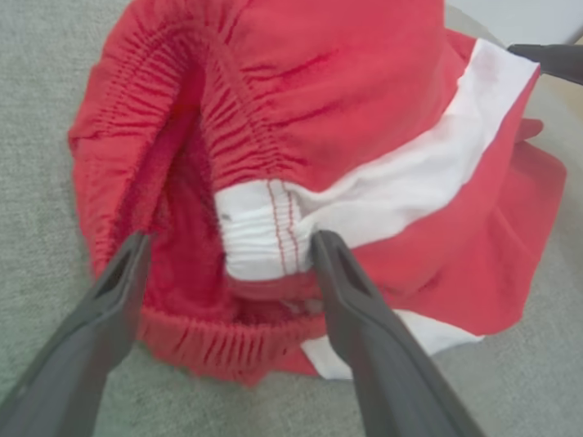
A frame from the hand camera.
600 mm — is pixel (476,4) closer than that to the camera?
nope
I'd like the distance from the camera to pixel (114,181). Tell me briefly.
I'd estimate 112 mm.
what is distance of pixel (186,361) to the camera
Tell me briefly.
I'd estimate 109 mm.
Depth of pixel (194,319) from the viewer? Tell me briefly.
116 mm or so.
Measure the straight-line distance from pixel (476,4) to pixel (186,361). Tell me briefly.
~955 mm
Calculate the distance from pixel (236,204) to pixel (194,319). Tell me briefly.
Best guess: 38 mm.
